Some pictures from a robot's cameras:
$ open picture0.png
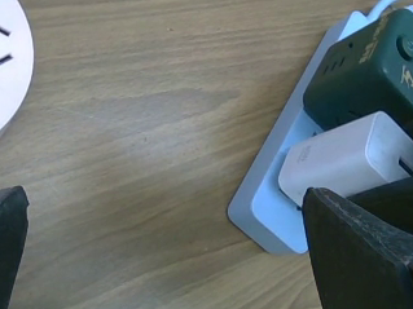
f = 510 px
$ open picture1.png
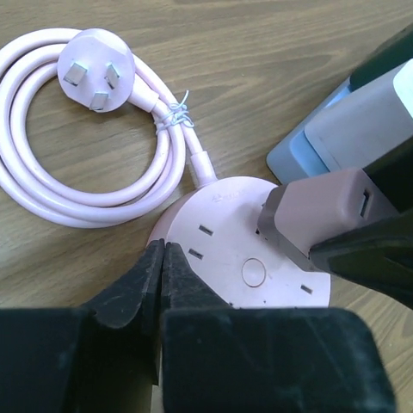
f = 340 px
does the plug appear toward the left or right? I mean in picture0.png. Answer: right
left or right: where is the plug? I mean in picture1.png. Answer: left
